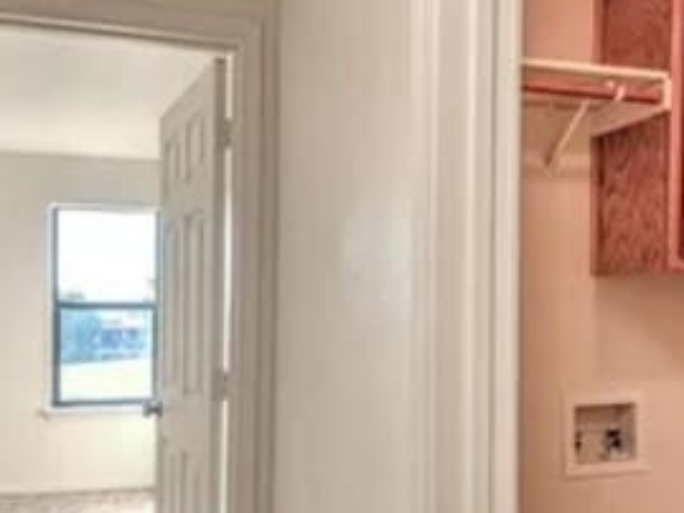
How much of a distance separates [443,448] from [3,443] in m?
4.99

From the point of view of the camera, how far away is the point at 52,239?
220 inches

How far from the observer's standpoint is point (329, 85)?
1729 mm

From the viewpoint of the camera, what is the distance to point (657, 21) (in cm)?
221

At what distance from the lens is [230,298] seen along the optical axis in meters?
2.16

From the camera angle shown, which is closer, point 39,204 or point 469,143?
point 469,143

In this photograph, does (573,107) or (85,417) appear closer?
(573,107)

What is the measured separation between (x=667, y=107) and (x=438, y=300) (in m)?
1.20

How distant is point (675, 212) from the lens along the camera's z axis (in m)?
2.10

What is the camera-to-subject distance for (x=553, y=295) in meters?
2.38

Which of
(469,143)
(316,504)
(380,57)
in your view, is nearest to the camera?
(469,143)

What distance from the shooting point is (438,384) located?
120 centimetres

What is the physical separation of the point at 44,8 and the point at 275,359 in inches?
40.4

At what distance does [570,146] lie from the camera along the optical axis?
2.39 metres

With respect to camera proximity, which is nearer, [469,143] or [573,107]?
[469,143]

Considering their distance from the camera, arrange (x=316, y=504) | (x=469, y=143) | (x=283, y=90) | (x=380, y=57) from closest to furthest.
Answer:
(x=469, y=143), (x=380, y=57), (x=316, y=504), (x=283, y=90)

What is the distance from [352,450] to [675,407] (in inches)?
52.7

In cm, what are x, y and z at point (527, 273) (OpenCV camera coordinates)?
(51, 5, 235)

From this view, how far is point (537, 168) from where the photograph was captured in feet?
7.78

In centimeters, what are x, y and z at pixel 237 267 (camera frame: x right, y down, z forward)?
(-27, 3, 214)

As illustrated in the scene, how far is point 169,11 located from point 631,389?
1640 millimetres

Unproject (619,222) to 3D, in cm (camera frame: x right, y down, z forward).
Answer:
(74, -9, 231)

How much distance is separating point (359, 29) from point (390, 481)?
31.8 inches
